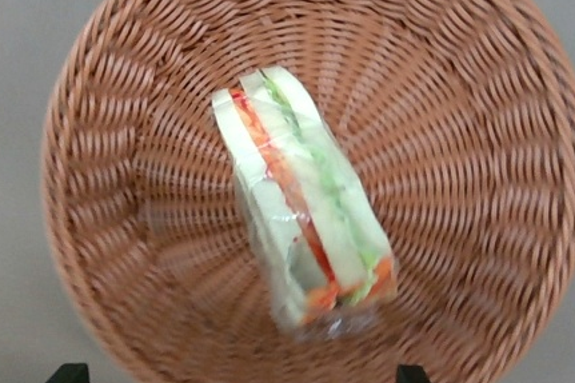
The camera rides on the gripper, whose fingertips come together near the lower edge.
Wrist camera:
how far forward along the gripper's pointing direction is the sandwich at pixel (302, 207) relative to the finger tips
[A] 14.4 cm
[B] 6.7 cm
[B]
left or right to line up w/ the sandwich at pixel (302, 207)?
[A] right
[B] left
[A]
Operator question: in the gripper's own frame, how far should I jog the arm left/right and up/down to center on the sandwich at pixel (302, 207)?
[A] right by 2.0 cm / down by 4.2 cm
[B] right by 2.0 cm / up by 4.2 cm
[B]
